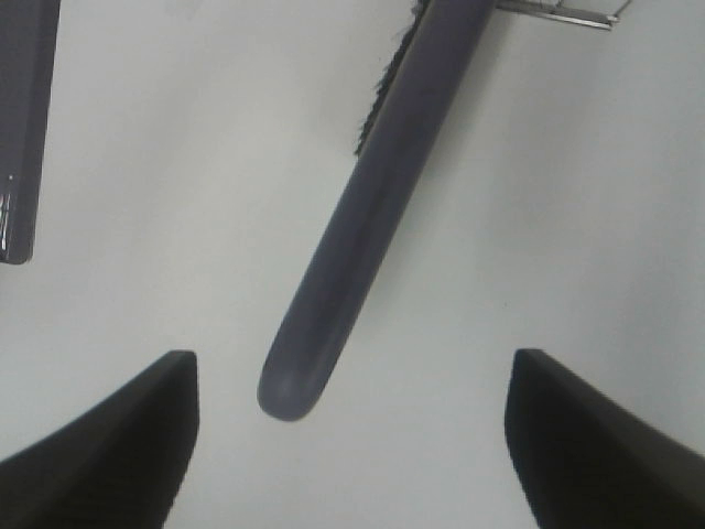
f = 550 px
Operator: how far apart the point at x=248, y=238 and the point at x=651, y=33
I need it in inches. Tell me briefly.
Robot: About 11.3 inches.
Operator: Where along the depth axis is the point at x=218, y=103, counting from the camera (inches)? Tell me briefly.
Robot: 13.7 inches.
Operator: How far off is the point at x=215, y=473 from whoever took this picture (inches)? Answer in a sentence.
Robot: The point at x=215, y=473 sits about 13.9 inches away.
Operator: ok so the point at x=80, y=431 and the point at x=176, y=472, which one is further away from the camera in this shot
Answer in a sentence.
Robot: The point at x=176, y=472 is further.
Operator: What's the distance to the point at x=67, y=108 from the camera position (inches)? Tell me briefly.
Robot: 13.6 inches.
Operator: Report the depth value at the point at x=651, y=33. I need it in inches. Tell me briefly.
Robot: About 13.8 inches from the camera.
